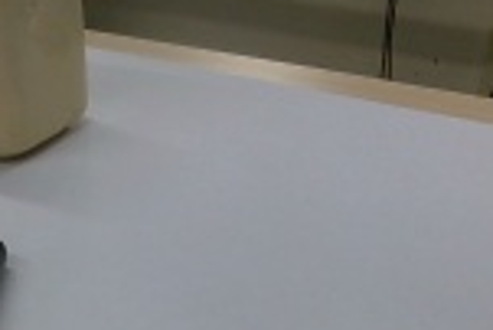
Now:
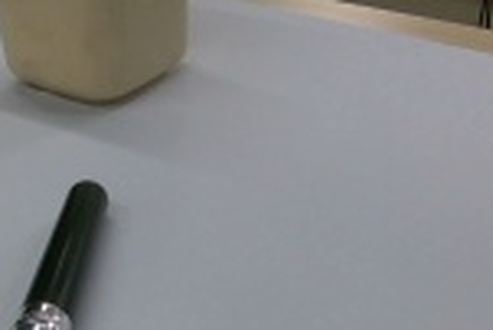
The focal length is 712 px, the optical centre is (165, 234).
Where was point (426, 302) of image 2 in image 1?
out of view
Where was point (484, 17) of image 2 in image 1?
[386, 68]
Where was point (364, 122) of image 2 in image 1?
[253, 169]
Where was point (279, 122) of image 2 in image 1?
[174, 171]
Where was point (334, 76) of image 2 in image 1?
[228, 127]
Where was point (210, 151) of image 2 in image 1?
[108, 202]
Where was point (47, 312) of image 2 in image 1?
out of view
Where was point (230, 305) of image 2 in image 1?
out of view
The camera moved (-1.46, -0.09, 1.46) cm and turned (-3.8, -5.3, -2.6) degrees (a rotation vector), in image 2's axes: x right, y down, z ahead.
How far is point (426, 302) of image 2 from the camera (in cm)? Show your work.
Match in image 1: out of view, so can't triangulate
Depth ≈ 23.4 cm
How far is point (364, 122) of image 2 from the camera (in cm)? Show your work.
Match in image 1: (253, 169)
Lens distortion: small
Corrected for the turn = (253, 169) rotated by (3.8, 5.3, 2.6) degrees = (326, 125)
Parallax in x = 326 − 364 = -38 px
Pixels from centre = 326 − 165 = 161 px
Depth = (focal length × move right − pixels from centre × move ahead) / parallax = (712 × (-1.46) − 161 × 1.46) / (-38) = (-1039.52 − 235.06) / (-38) = -1274.58 / (-38) = 33.5 cm
